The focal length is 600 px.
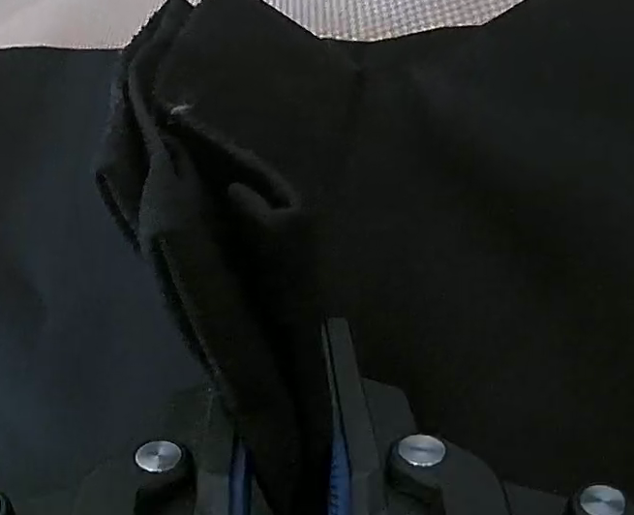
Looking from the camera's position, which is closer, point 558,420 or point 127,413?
point 558,420

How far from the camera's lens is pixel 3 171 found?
0.23 meters

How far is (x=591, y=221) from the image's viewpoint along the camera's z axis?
0.12 metres

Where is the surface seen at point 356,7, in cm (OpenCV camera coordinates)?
(1.6, -9.3, 20.9)

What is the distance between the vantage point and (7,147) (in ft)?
0.79

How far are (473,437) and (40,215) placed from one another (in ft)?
0.59

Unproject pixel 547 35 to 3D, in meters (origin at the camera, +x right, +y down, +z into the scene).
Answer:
(0.066, -0.060, 0.149)

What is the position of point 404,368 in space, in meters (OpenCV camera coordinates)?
(0.019, 0.025, 0.128)

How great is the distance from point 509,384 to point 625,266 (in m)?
0.04

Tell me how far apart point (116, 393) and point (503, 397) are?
0.373ft

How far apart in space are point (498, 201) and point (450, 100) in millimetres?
35

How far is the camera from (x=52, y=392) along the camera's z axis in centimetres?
18.1

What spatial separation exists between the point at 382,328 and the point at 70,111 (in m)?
0.17

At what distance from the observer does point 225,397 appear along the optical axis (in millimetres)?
88

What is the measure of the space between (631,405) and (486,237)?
0.05 m

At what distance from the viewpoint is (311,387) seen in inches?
3.84

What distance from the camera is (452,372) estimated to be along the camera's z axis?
126 mm

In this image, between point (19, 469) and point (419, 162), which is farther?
point (19, 469)

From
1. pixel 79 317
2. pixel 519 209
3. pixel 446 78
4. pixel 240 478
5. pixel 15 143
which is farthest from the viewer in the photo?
pixel 15 143

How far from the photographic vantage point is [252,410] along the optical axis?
8.8 cm

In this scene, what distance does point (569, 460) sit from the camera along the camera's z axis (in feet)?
0.36

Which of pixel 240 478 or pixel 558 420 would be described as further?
pixel 558 420

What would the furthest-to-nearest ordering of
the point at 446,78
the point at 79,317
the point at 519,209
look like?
the point at 79,317 → the point at 446,78 → the point at 519,209
